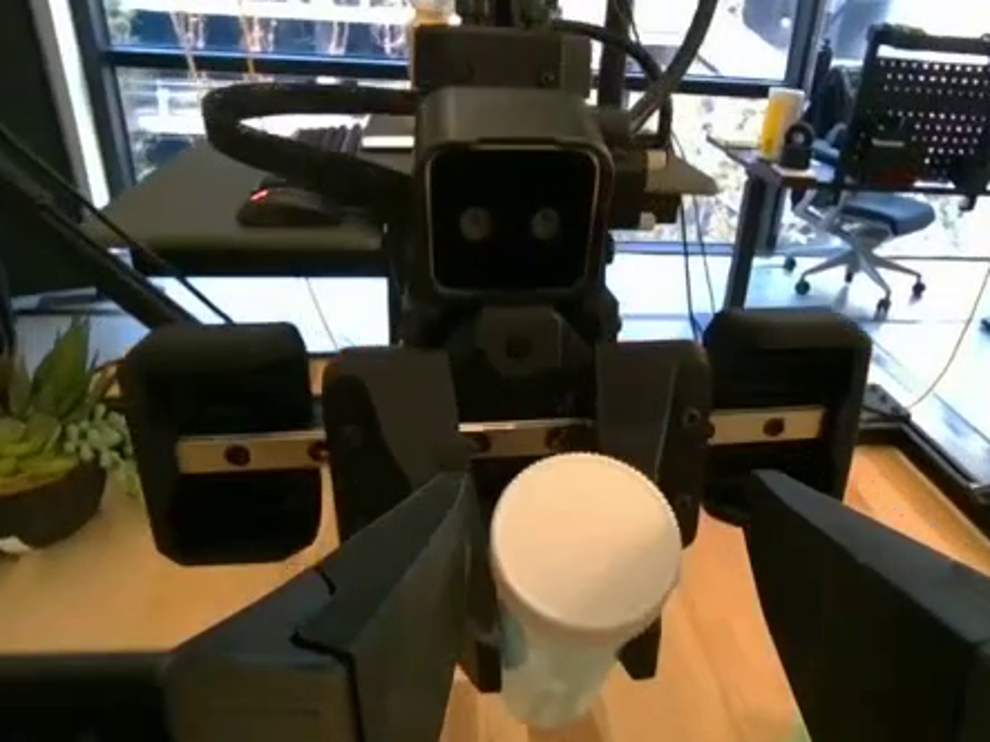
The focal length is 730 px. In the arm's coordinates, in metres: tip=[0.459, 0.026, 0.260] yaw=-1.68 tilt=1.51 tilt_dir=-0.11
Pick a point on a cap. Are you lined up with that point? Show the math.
Cap: at (586, 544)
Where the gripper would land, going straight down: (621, 498)
Error right in the image ~ -0.005 m
Error up in the image ~ -0.010 m
Image right, in the arm's axes = (cos(yaw), sin(yaw)) = (cos(-1.68), sin(-1.68)) = (-0.109, -0.994)
Image up, in the arm's axes = (-sin(yaw), cos(yaw)) = (0.994, -0.109)
Move = error right * image right + error up * image up = -0.005 * (-0.109, -0.994) + (-0.010) * (0.994, -0.109) = (-0.009, 0.006) m
New position = tip + move = (0.459, 0.026) + (-0.009, 0.006) = (0.450, 0.032) m
Distance to move = sqrt((-0.009)**2 + 0.006**2) = 0.011 m
Lined up (within 0.02 m)? 0.011 < 0.02, so yes
